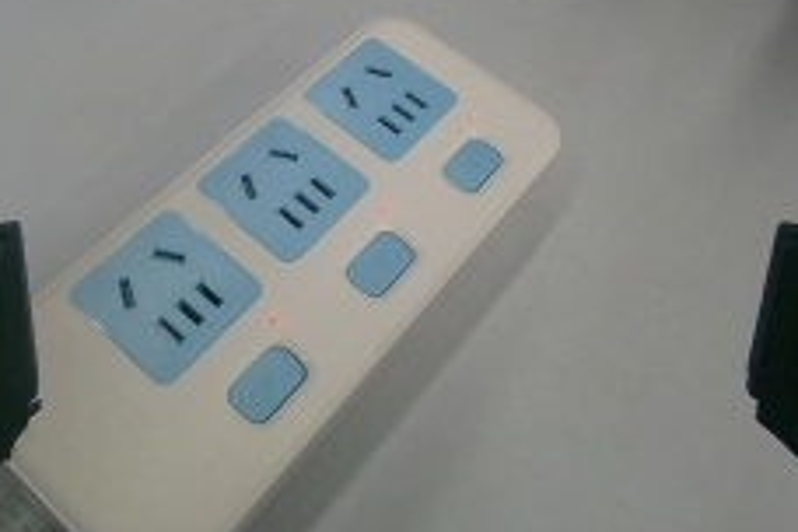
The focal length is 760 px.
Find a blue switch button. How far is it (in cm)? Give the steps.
Position in the image: (274, 379)
Edges: (239, 411), (291, 359)
Size in the image = sqrt((291 - 239)^2 + (411 - 359)^2) = 74 px
Actual size: about 1.6 cm
Depth = focal length * actual size / size in the image = 760 * 1.6 / 74 = 16.4 cm
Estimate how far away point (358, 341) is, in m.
0.179
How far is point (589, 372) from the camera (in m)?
0.209
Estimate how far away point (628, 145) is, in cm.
25.3
